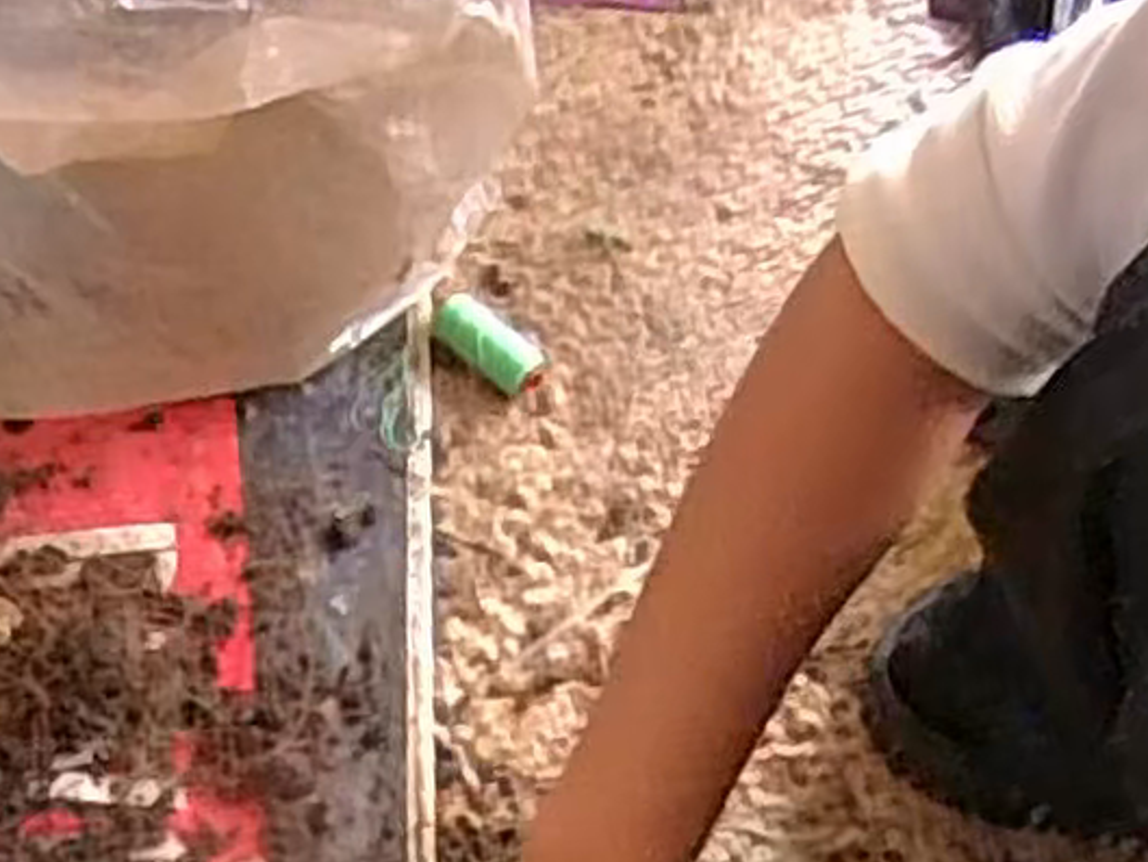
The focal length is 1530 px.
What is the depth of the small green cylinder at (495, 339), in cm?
71.0
